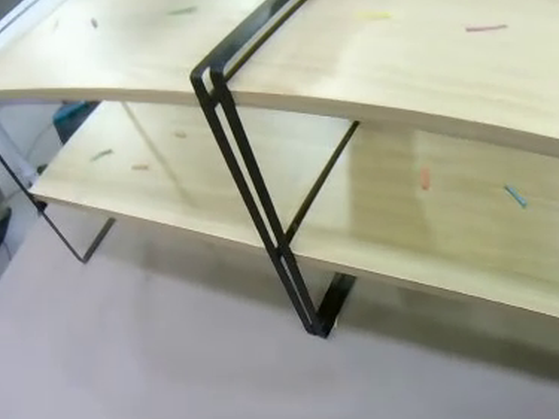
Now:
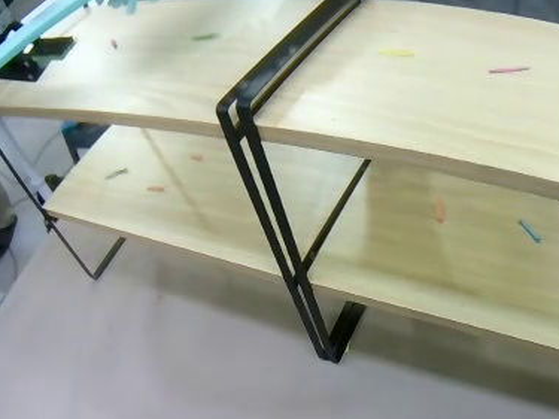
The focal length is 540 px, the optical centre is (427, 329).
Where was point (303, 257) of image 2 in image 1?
[285, 228]
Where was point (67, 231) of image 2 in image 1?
[57, 217]
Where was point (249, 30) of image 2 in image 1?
[226, 2]
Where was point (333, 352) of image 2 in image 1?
[321, 327]
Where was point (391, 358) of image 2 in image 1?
[380, 331]
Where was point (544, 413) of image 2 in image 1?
[537, 384]
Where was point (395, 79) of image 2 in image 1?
[371, 41]
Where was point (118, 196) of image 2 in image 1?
[103, 176]
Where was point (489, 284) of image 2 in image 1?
[475, 249]
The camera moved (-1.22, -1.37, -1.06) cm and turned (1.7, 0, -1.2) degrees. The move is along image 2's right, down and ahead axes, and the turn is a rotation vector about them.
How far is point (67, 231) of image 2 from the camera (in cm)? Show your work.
In image 1: (57, 217)
Lens distortion: too large to triangulate
Depth by eye ~ 75.3 cm
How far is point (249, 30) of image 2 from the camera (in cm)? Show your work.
In image 1: (226, 2)
Lens distortion: too large to triangulate
Depth by eye ~ 40.5 cm
